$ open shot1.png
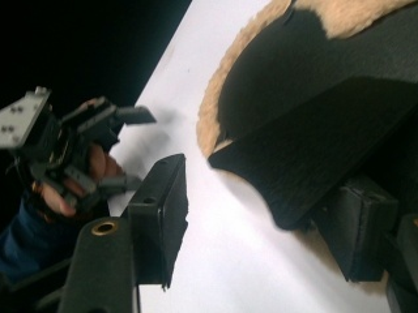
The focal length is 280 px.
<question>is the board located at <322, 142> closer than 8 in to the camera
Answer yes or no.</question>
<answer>yes</answer>
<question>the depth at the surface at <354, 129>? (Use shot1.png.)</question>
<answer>I'd estimate 3.5 in.</answer>
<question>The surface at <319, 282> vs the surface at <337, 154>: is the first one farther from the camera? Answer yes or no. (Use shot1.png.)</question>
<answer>yes</answer>
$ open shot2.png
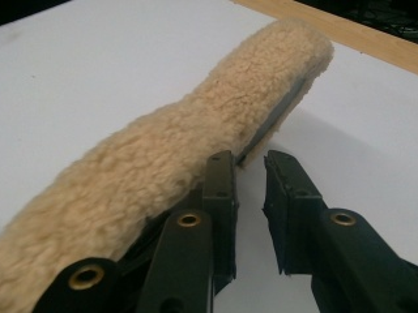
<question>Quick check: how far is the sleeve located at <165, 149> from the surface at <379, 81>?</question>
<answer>11.2 in or so.</answer>
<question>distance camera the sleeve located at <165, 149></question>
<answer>3.8 in or so.</answer>
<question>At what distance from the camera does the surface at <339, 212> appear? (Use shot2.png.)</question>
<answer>It's roughly 2.8 in from the lens.</answer>
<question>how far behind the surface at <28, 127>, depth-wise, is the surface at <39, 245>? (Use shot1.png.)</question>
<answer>Approximately 4.6 in.</answer>
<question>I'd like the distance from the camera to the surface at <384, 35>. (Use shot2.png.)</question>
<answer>14.2 in or so.</answer>
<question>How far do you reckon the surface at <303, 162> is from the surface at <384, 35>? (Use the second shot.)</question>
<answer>Straight line: 10.2 in.</answer>
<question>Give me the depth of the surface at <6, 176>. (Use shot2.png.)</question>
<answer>9.6 in, roughly.</answer>
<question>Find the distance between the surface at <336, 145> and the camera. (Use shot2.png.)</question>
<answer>I'd estimate 9.5 in.</answer>
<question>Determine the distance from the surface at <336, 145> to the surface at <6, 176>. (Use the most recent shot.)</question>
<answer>That's roughly 11.0 in.</answer>
